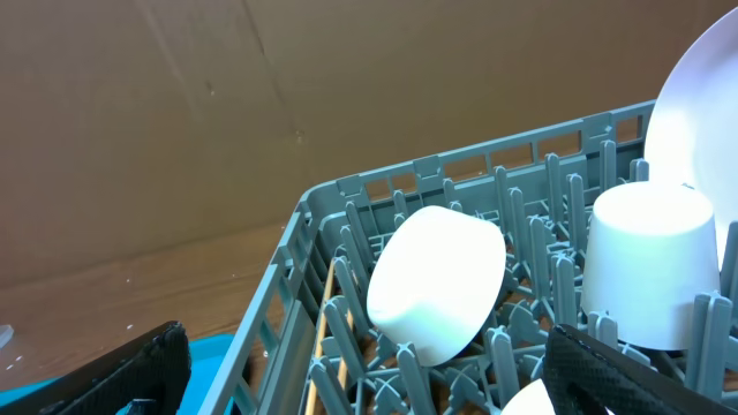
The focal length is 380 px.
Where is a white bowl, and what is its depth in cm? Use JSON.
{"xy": [438, 283], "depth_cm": 22.8}
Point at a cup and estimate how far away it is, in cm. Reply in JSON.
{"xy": [646, 265], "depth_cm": 20.9}
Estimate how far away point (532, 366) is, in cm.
24.3
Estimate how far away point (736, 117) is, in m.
0.279
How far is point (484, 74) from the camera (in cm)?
53.6
